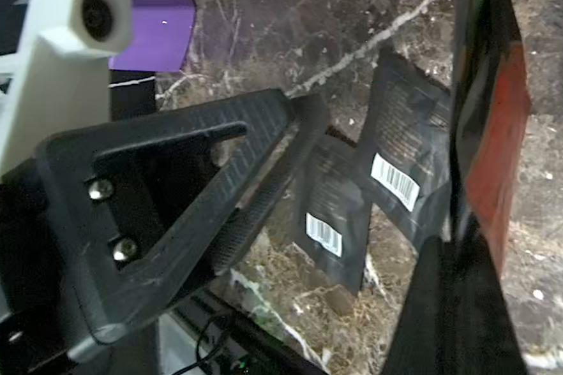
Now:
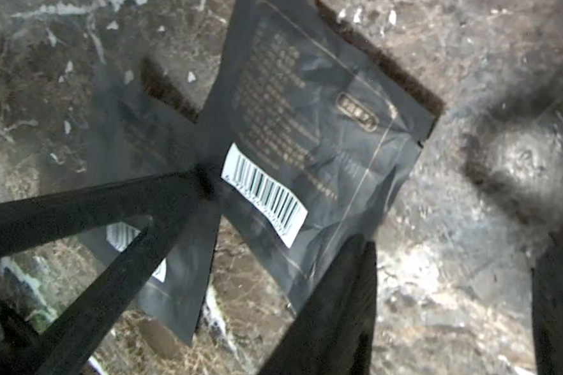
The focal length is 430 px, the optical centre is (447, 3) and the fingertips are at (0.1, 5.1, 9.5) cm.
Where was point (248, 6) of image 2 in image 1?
[380, 74]
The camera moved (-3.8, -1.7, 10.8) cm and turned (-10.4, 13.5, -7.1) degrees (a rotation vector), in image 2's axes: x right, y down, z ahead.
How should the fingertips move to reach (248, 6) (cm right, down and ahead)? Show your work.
Same point in image 1: (380, 74)
Lens distortion: small, but non-square pixels can throw off triangulation
Depth by eye: about 14.1 cm
Right of the camera = (x - centre x) * depth / focal length = (248 - 447) * 14.1 / 430 = -6.5 cm
Down from the camera = (y - centre y) * depth / focal length = (6 - 3) * 14.1 / 430 = 0.1 cm
Offset = (right, down, depth) - fingertips = (-6.5, 0.1, 14.1) - (0.1, 5.1, 9.5) = (-6.6, -5.0, 4.6) cm
If I closed now, would that point be between the fingertips? no
